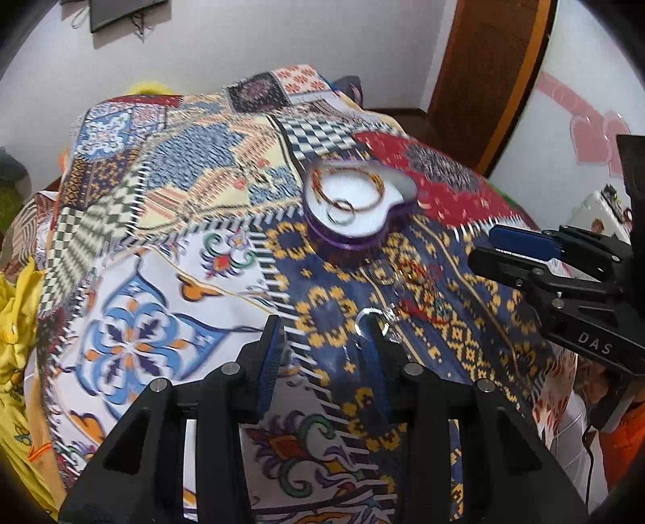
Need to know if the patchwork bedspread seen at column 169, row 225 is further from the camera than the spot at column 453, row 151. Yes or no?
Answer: No.
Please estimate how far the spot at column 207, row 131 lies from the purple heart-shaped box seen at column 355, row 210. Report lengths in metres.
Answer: Approximately 0.225m.
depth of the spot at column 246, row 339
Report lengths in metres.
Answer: Approximately 0.127m.
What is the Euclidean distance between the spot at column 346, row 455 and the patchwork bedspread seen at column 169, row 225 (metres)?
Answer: Approximately 0.215m.
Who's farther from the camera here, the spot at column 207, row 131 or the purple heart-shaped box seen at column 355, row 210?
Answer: The spot at column 207, row 131.
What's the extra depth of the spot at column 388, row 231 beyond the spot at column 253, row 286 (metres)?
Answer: Approximately 0.029m.
